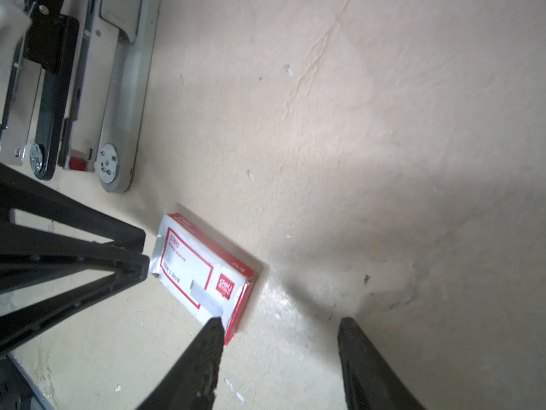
depth margin the opened stapler at <112, 106> over the point at <475, 110> - 9.3 cm
more distant of the point at <199, 282> / the point at <103, 384> - The point at <103, 384>
the point at <57, 353> z-depth - 24.9 cm
camera range to the point at <298, 209> - 11.4 cm
depth reading for the point at <367, 302> - 9.9 cm
